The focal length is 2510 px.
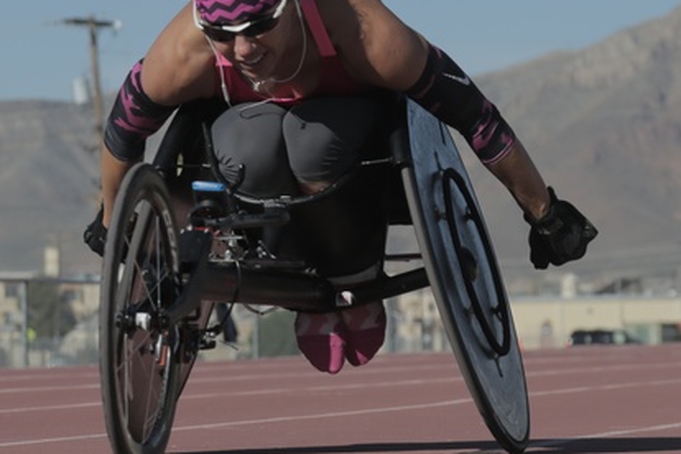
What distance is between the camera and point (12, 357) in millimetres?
40957

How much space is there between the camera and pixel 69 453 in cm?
1054

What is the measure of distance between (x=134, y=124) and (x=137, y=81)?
190mm

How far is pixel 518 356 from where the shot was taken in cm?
1088

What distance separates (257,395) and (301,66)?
9.98 m

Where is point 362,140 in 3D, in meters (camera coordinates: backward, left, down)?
(-9.33, -0.08, -0.32)

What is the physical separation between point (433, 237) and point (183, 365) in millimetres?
1186

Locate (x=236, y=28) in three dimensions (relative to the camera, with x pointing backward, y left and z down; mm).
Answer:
(-8753, 363, -689)

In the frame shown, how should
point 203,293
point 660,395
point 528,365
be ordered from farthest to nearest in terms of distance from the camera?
point 528,365 > point 660,395 > point 203,293

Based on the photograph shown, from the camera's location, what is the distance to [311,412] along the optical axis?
15.2 meters

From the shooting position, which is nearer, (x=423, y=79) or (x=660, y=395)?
(x=423, y=79)

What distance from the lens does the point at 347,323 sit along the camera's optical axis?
10.4 metres

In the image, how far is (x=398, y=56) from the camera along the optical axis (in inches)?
357

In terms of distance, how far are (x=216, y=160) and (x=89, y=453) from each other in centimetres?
179

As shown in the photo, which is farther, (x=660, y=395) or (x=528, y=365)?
(x=528, y=365)

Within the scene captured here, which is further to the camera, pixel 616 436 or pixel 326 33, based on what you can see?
pixel 616 436

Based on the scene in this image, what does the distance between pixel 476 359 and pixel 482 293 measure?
1.96ft

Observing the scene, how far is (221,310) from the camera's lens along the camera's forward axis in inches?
380

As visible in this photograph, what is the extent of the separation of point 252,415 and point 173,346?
5939 millimetres

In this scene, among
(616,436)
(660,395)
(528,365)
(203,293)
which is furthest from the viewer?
(528,365)

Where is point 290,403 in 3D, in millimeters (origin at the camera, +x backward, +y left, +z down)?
(-16786, 334, 1179)

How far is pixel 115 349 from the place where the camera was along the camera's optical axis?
8.33 m

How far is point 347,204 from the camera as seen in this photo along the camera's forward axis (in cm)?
964
